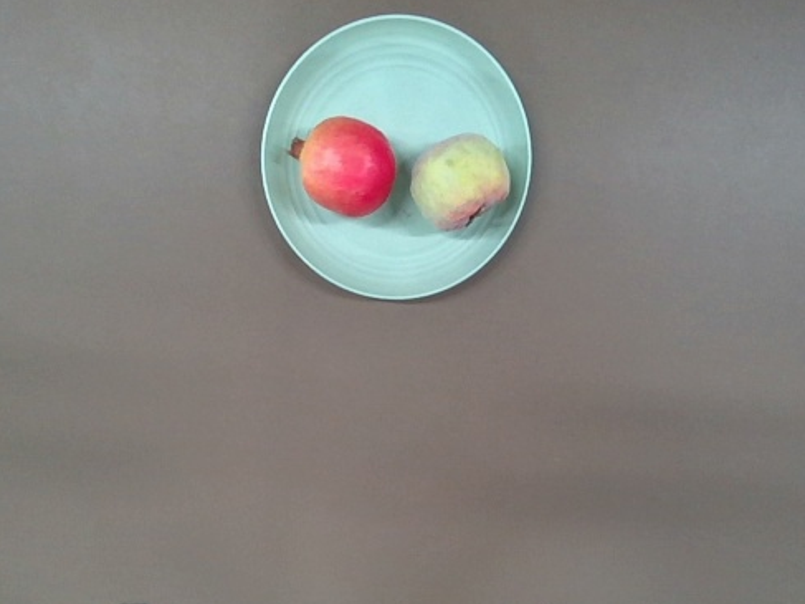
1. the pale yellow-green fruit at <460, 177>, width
3.0 inches
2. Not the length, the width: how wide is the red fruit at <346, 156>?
2.9 inches
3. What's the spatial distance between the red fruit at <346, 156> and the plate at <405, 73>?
4.4 inches
